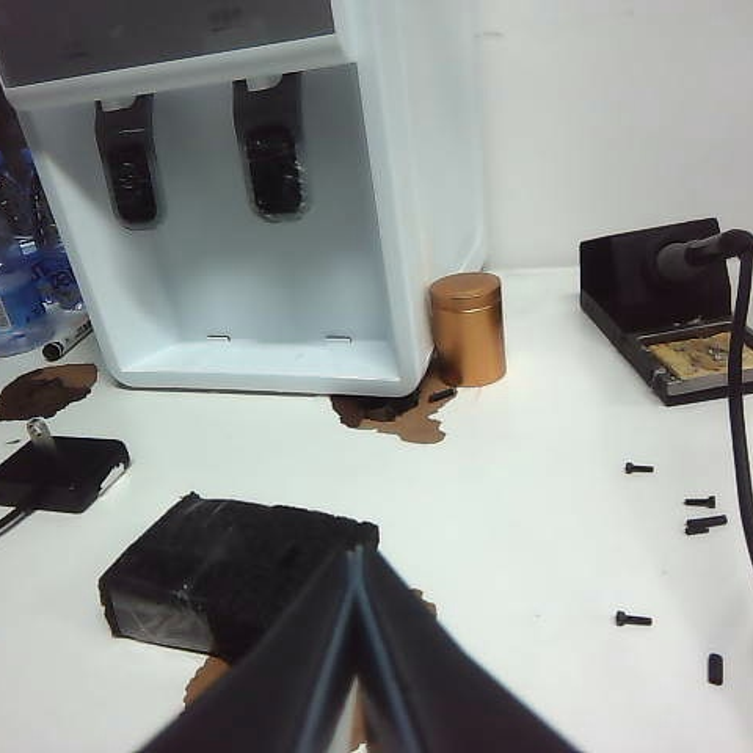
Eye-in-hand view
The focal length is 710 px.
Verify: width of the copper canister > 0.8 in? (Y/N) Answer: Y
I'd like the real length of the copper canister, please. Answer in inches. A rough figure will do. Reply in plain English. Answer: I'd guess 3 in.
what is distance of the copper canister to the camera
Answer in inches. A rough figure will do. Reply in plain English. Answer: That's 18 in.
